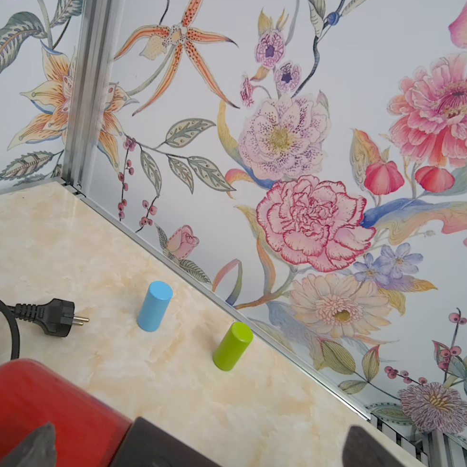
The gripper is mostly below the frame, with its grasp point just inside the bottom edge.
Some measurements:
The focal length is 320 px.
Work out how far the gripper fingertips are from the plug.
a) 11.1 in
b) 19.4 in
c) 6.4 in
a)
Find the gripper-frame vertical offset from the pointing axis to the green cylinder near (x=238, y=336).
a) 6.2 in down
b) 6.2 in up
a)
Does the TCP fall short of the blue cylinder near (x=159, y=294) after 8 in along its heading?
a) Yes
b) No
a)
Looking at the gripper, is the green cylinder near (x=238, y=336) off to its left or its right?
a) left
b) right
b)
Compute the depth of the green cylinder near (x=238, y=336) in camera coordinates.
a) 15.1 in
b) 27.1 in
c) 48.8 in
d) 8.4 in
a)
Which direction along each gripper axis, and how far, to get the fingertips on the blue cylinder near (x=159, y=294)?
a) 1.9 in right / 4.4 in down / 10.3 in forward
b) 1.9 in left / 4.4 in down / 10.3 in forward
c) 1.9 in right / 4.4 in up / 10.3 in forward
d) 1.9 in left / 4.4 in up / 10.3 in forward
b)
